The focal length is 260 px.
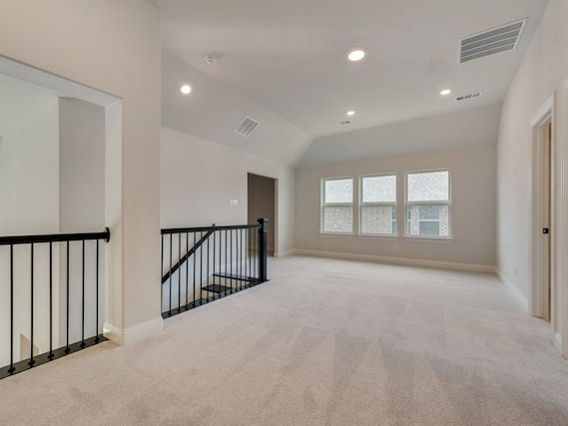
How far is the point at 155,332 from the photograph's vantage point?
7.73 ft

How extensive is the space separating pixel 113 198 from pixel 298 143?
4596 mm

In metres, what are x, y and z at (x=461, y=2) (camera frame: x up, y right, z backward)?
(1.80, 1.52, -2.21)

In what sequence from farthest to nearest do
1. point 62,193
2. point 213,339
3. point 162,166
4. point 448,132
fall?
point 448,132
point 162,166
point 62,193
point 213,339

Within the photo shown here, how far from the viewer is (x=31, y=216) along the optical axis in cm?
355

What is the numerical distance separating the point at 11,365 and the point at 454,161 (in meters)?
6.70

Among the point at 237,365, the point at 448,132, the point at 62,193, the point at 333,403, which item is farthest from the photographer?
the point at 448,132

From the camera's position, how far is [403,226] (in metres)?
5.72

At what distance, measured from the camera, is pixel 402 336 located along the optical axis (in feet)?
7.54

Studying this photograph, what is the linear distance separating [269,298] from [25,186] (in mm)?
3687

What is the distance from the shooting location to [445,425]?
1317 millimetres

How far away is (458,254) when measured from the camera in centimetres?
517

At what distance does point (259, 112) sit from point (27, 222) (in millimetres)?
3751

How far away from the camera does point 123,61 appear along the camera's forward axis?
215cm

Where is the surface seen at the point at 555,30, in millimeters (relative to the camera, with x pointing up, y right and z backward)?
(1537, 2286, -2152)

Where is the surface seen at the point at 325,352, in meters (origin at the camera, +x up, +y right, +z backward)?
(-1.09, 0.33, -2.03)

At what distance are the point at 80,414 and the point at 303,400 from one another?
1210 mm

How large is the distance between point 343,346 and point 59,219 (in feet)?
11.2

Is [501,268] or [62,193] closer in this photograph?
[62,193]

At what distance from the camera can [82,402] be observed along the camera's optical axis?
151 centimetres

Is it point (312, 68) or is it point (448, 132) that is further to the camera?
point (448, 132)

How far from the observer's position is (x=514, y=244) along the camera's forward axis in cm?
349

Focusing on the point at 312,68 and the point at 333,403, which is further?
the point at 312,68
